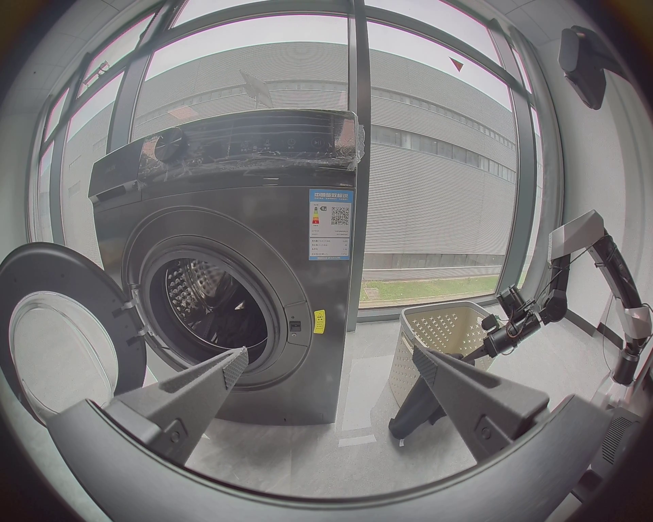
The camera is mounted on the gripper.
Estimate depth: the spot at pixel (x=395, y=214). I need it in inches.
34.8 inches
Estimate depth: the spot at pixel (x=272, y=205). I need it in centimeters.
24.7 centimeters
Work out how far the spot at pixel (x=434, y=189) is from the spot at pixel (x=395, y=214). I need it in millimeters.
294 millimeters
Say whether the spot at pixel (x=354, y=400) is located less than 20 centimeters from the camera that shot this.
no
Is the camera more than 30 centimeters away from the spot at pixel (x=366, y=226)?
yes
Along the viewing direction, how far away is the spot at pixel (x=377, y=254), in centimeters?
96.1 centimeters
